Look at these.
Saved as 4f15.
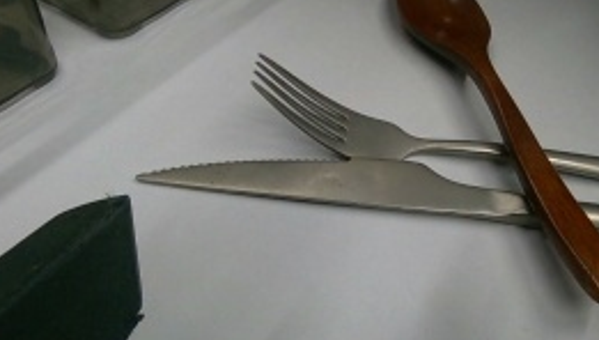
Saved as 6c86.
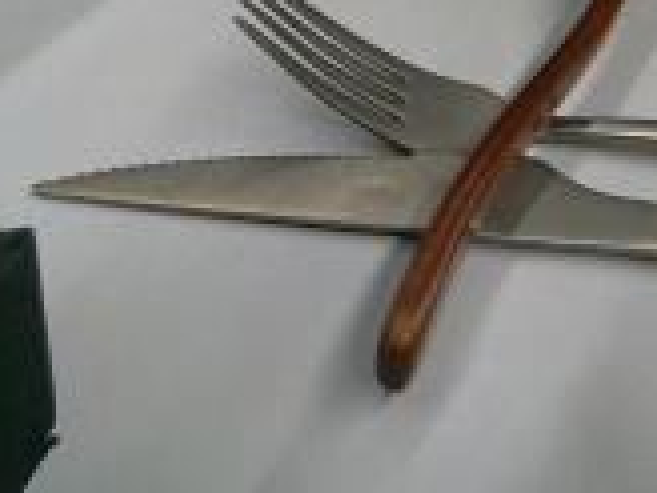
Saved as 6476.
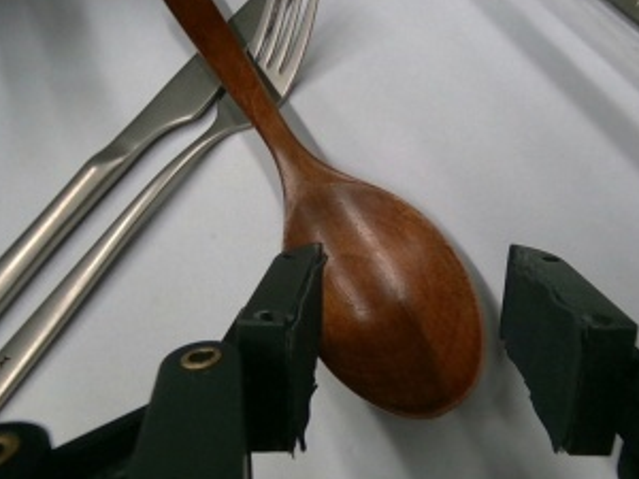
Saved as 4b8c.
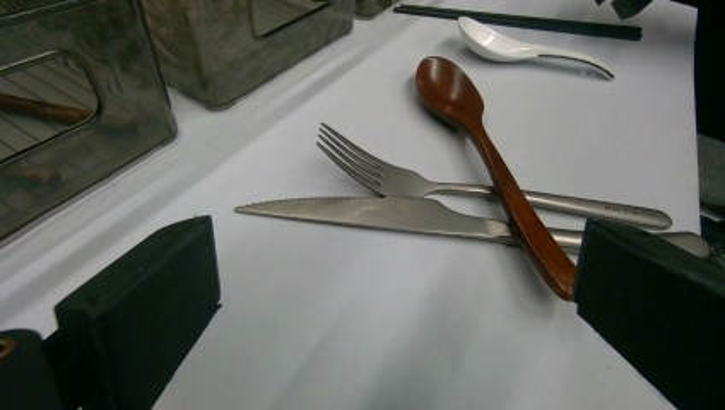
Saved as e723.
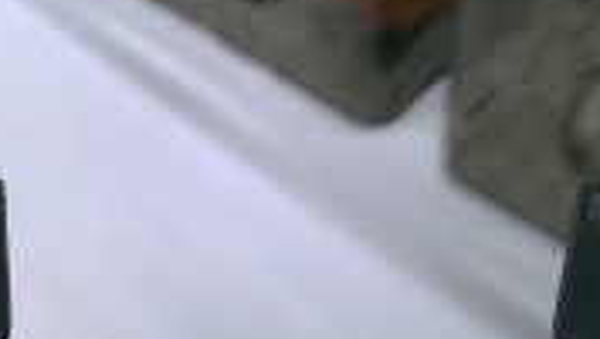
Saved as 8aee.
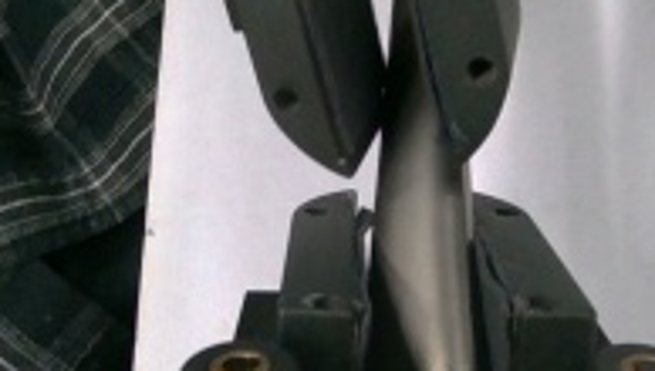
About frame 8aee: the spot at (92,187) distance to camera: 29 centimetres
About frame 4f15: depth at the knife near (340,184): 17 centimetres
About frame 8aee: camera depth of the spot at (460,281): 8 centimetres
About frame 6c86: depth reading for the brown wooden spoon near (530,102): 18 centimetres
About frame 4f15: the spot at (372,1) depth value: 25 centimetres
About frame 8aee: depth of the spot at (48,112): 29 centimetres
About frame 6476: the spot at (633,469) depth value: 6 centimetres
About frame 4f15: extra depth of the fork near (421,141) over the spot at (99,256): 11 centimetres
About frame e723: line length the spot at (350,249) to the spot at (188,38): 10 centimetres
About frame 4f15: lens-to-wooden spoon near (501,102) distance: 18 centimetres
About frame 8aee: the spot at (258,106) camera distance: 17 centimetres
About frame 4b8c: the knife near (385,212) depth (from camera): 18 centimetres
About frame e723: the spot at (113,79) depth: 25 centimetres
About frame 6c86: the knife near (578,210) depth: 16 centimetres
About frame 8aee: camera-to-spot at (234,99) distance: 18 centimetres
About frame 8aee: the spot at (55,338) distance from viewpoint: 26 centimetres
